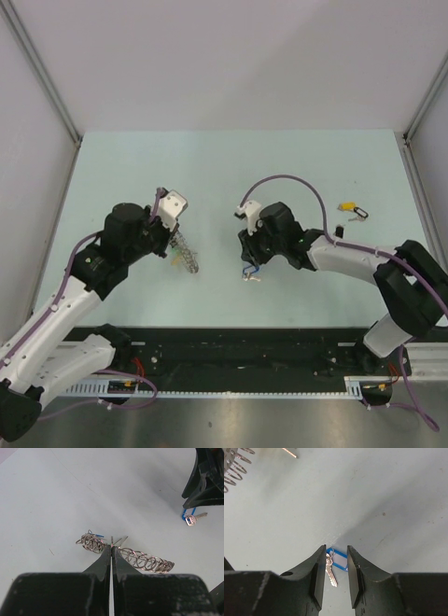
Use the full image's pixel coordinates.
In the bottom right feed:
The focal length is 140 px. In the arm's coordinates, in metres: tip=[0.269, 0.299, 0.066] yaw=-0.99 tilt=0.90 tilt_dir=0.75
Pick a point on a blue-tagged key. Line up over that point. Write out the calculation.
Blue-tagged key: at (330, 570)
Where the gripper would land: (345, 543)
Offset right in the image ≈ -0.023 m
Offset up in the image ≈ -0.040 m
Image right, in the arm's axes = (cos(yaw), sin(yaw)) = (cos(-0.99), sin(-0.99)) = (0.549, -0.836)
Image up, in the arm's axes = (-sin(yaw), cos(yaw)) = (0.836, 0.549)
Move = offset right × image right + offset up × image up = -0.023 × (0.549, -0.836) + (-0.040) × (0.836, 0.549) = (-0.046, -0.003) m
Target = tip + move = (0.269, 0.299) + (-0.046, -0.003) = (0.223, 0.296) m
Length of the move = √((-0.046)² + (-0.003)²) = 0.046 m
Lined up to begin with (within 0.02 m)? 0.046 ≥ 0.02, so no
